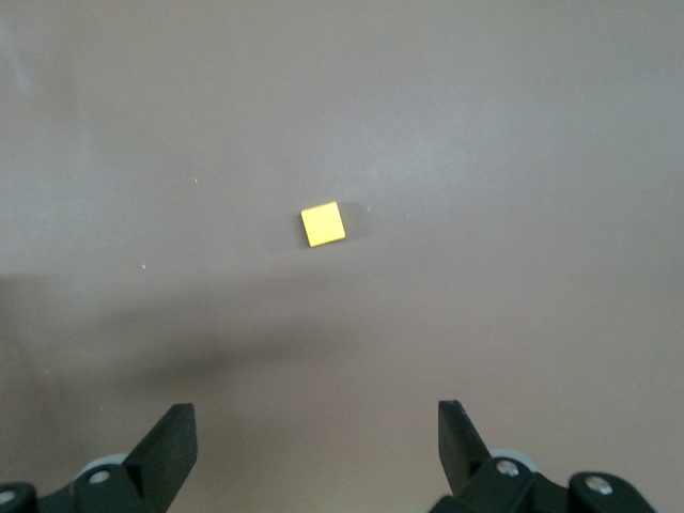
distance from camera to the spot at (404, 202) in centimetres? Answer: 61.0 cm
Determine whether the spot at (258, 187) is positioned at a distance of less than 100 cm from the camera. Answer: yep
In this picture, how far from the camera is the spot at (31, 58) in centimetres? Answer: 58.4 cm
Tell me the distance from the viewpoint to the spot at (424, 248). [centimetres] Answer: 61.5 cm
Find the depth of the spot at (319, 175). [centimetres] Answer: 60.8 cm
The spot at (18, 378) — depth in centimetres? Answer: 63.6 cm
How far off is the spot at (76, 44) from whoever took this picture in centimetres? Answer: 58.2 cm
